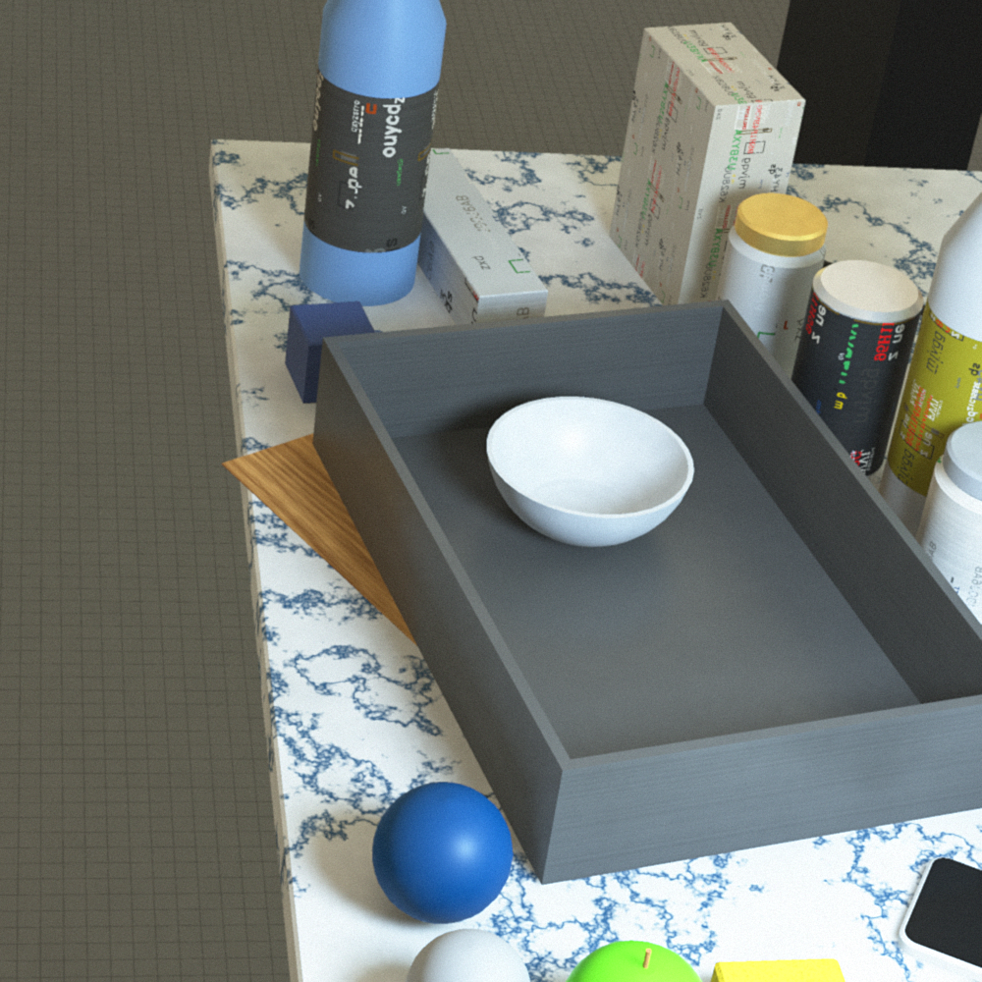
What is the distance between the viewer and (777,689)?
1431 millimetres

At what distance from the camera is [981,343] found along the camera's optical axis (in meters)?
1.467

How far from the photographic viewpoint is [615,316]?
62.44 inches

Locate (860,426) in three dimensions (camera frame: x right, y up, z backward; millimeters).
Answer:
(220, 38, -1577)

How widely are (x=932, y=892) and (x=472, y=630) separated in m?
0.263

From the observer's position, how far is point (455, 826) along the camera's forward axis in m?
1.225

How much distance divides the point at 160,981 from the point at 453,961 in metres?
1.063

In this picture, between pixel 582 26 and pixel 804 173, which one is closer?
pixel 804 173

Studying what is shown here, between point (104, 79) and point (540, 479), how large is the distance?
2039mm

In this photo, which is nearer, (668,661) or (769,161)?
(668,661)

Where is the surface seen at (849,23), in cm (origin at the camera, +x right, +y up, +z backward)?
(36.1, 47.1, -266.2)

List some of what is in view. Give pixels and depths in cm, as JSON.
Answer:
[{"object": "jar", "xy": [774, 268], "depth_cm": 162.1}, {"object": "ball", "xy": [442, 852], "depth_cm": 122.0}]

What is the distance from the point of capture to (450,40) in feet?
12.013

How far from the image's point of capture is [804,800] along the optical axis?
132.2 centimetres

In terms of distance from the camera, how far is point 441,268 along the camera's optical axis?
1.713 metres

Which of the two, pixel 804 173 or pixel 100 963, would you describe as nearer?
pixel 804 173

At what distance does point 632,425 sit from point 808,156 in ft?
4.261

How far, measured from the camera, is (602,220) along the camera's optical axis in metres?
1.833
